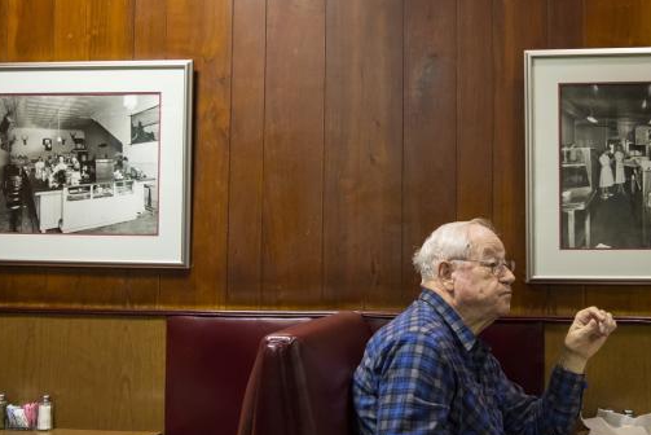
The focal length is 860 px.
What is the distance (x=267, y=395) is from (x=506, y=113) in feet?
4.53

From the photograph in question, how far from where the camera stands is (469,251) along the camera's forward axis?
2.41m

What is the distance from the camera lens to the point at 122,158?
124 inches

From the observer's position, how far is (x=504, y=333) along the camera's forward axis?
2.79 metres

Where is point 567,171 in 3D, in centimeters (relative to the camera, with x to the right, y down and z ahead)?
(81, -15, 282)

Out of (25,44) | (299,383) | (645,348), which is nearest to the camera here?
(299,383)

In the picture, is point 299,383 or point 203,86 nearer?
point 299,383

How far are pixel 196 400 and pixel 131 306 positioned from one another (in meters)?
0.43

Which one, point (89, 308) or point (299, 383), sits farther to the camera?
point (89, 308)

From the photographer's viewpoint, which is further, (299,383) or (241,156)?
(241,156)

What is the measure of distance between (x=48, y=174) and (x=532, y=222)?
174cm

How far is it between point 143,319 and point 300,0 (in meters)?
1.25

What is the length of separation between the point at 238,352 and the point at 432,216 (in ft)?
2.61

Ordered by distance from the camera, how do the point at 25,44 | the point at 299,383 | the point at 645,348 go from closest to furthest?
1. the point at 299,383
2. the point at 645,348
3. the point at 25,44

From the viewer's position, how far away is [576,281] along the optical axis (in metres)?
2.80

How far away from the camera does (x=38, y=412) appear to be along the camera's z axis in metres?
3.11

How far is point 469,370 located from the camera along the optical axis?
7.83 feet

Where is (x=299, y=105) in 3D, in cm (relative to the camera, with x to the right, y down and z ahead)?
(-9, -40, 305)

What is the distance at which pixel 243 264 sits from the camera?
309 centimetres

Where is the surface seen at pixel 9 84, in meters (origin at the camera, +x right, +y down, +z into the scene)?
(-1.15, -0.49, 3.27)

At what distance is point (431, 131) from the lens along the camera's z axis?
294 centimetres

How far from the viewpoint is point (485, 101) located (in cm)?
290

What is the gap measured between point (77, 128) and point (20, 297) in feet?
2.12
